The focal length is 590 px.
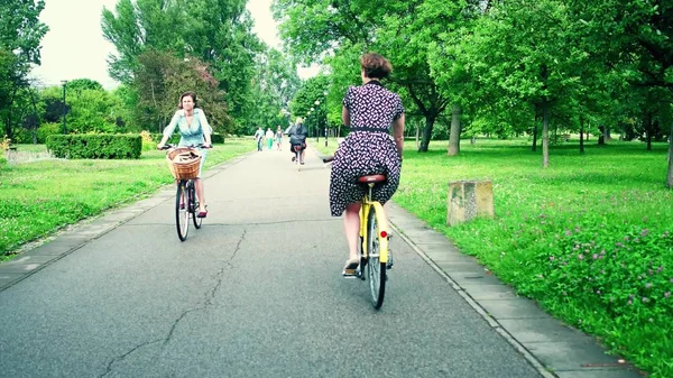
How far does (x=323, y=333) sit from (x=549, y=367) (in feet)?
4.90

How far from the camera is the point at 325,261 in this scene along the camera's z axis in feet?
21.5

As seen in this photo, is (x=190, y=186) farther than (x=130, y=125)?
No

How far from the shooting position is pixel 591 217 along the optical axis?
7281 mm

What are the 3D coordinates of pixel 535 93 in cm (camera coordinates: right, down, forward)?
(667, -319, 1980)

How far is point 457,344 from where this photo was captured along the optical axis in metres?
3.92

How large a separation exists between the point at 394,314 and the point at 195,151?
4465 mm

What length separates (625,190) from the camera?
13156 mm

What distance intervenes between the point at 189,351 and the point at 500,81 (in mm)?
17742

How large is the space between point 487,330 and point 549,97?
1837 cm

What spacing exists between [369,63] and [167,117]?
40532 mm

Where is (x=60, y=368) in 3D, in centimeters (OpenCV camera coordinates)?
(-166, 108, 354)

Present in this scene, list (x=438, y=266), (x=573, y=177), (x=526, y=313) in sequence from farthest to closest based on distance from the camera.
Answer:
(x=573, y=177) → (x=438, y=266) → (x=526, y=313)

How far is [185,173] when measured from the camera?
7.94 metres

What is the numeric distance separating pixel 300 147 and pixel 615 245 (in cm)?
1739

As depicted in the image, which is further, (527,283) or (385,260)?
(527,283)

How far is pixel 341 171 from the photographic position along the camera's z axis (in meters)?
4.94

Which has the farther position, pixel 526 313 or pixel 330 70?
pixel 330 70

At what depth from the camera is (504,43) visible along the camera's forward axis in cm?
1970

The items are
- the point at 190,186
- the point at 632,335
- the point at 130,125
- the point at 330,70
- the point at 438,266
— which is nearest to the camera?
the point at 632,335

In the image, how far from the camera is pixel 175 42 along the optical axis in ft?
192

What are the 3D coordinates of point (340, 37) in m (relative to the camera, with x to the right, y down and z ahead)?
(0.23, -8.89, 34.72)

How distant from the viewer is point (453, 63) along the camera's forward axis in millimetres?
24625
